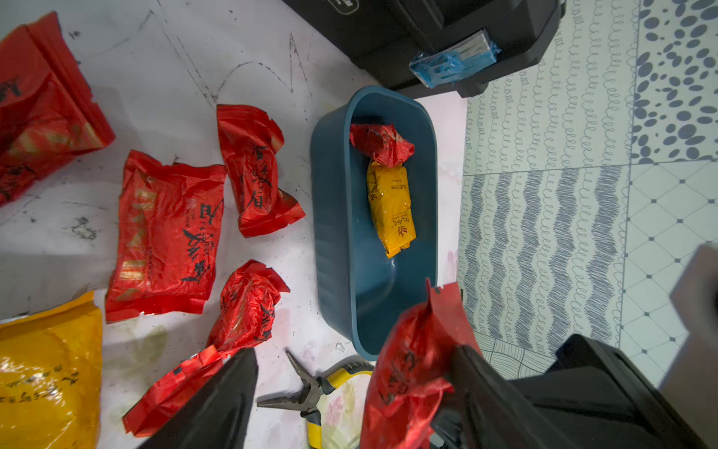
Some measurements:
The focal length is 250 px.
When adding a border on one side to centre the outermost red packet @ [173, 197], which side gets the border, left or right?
left
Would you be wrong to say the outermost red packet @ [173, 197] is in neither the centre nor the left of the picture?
yes
